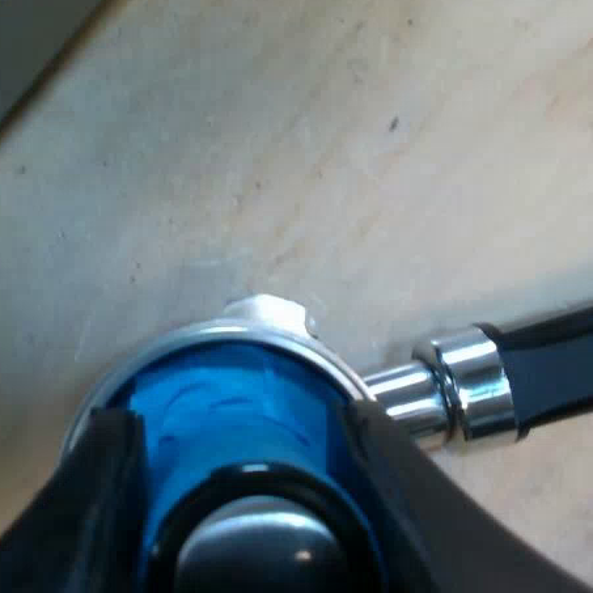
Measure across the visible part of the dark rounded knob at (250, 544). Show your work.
Real size ~ 1.6 cm
Edges: (183, 544), (339, 544)
Apparent size = 339 - 183 = 156 px
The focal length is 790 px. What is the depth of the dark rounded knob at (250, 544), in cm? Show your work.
Depth = focal length * real size / apparent size = 790 * 1.6 / 156 = 8.1 cm
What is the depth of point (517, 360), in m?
0.153
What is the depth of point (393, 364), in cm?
17.3
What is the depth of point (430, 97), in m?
0.182
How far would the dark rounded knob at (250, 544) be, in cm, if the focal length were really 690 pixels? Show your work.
Depth = focal length * real size / apparent size = 690 * 1.6 / 156 = 7.1 cm
